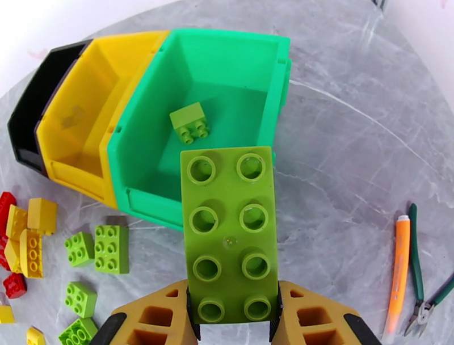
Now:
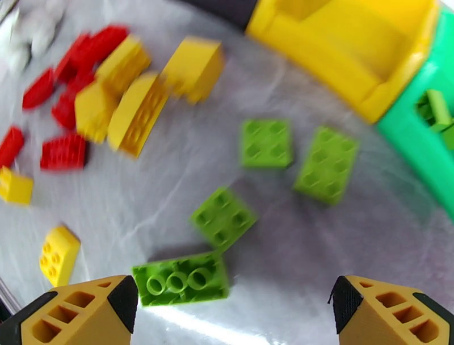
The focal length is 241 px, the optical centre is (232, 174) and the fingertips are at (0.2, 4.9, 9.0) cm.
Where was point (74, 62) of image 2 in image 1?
out of view
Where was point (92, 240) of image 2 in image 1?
[46, 330]
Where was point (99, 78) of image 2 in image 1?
[8, 236]
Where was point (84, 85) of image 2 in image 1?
[5, 242]
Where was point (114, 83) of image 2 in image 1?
[15, 236]
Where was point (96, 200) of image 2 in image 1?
[38, 307]
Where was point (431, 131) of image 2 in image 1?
[147, 193]
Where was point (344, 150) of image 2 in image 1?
[110, 236]
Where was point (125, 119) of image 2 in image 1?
[24, 259]
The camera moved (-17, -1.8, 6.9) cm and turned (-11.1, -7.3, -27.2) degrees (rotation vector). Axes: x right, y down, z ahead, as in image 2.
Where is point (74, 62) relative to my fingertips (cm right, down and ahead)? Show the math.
Same point in image 1: out of view, so can't triangulate
Depth by eye: about 18.1 cm
Right of the camera: about -16.3 cm
Down from the camera: about -11.5 cm
From the fingertips = (right, down, depth) - fingertips = (-16.3, -11.5, 18.1) - (0.2, 4.9, 9.0) = (-16.5, -16.4, 9.1) cm
Would closing now pinch that exact spot? no
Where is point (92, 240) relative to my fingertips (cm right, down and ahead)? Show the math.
Same point in image 1: (46, 330)
Lens distortion: too large to triangulate
Depth by eye: about 17.6 cm
Right of the camera: about -12.3 cm
Down from the camera: about 5.8 cm
From the fingertips = (right, down, depth) - fingertips = (-12.3, 5.8, 17.6) - (0.2, 4.9, 9.0) = (-12.5, 0.9, 8.6) cm
Would closing now pinch that exact spot? no
